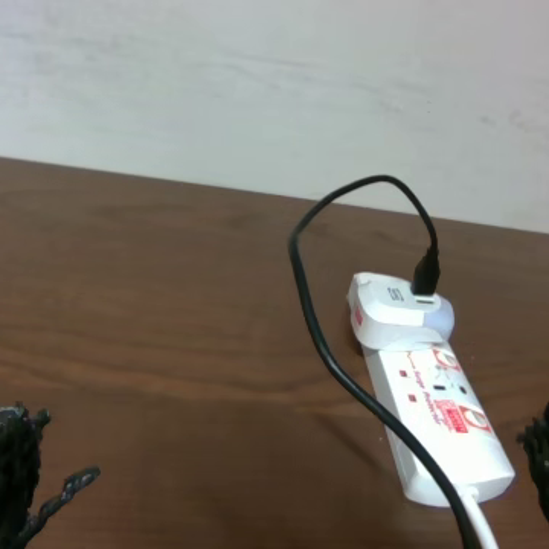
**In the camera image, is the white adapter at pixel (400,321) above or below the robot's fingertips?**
above

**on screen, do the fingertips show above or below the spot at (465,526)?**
above

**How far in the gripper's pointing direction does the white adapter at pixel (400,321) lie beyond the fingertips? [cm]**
roughly 22.6 cm

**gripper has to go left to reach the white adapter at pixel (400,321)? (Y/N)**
N

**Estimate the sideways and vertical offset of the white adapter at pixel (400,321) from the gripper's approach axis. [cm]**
right 8.4 cm, then down 10.2 cm

